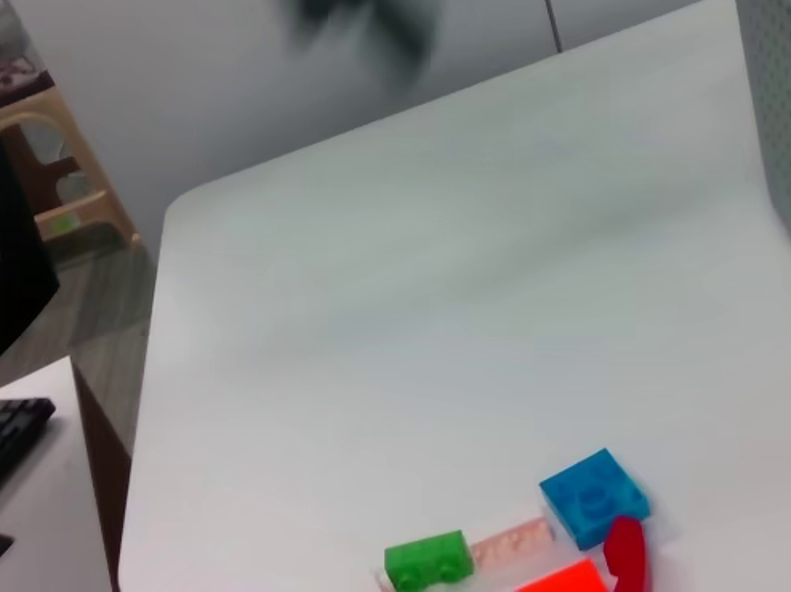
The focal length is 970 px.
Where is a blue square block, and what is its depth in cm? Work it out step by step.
Pixel: (588, 495)
Edge pixels: (559, 519), (630, 479)
Span in the image = √((630 − 559)² + (519 − 479)²) = 81 px
True span ≈ 3.2 cm
Distance from the camera = focal length × true span ÷ span in the image = 970 × 3.2 ÷ 81 = 38.3 cm
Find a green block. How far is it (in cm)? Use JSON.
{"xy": [421, 564], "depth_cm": 37.5}
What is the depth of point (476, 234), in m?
0.583
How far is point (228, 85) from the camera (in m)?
0.794
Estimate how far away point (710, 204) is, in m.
0.535
